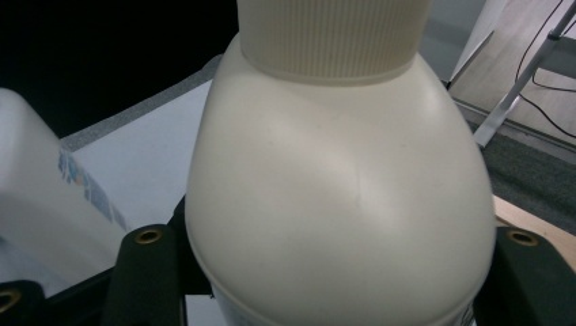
depth reading for the surface at [235, 158] ... 65 millimetres
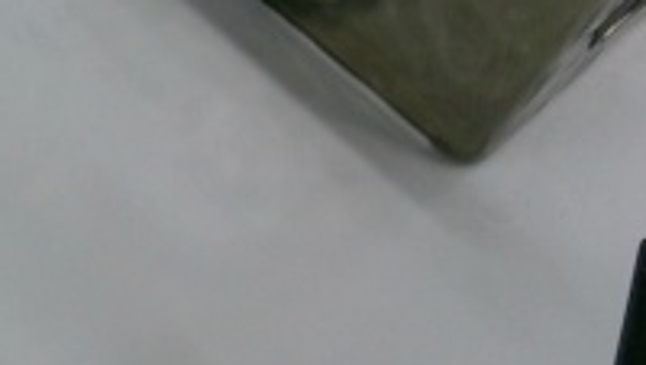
depth reading for the surface at [211, 27] ... 233 millimetres
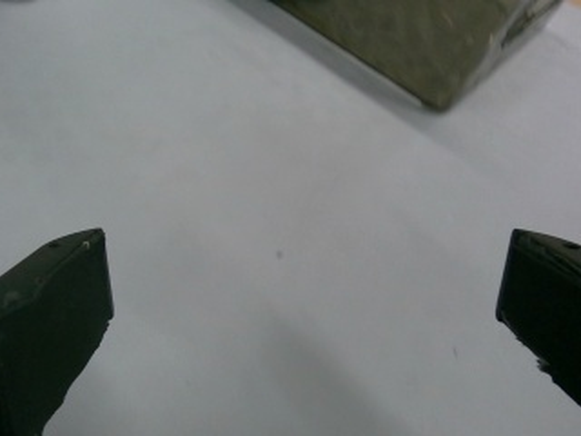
depth reading for the surface at [521, 324] ... 81 millimetres
